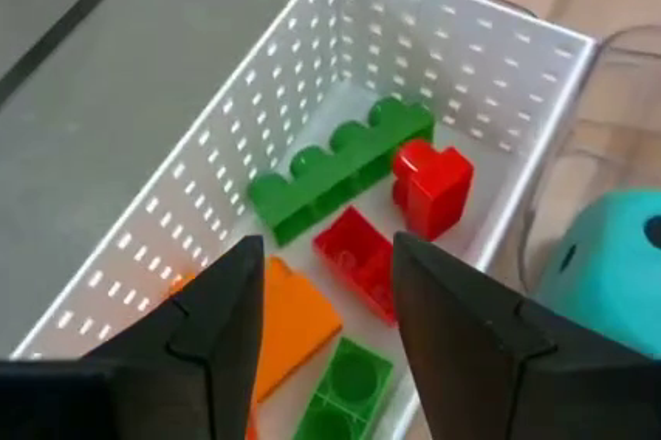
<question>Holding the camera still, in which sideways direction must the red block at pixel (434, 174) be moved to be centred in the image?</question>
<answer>left</answer>
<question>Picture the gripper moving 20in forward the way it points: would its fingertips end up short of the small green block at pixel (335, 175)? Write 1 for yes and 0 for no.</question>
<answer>0</answer>
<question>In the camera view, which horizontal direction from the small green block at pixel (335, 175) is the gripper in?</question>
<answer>left</answer>
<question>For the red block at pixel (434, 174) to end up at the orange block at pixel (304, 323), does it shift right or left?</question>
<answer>left</answer>
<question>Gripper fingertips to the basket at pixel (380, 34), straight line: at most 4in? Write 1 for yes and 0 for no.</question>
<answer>0</answer>
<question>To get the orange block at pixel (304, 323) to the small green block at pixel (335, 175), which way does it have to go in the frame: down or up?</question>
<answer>up</answer>
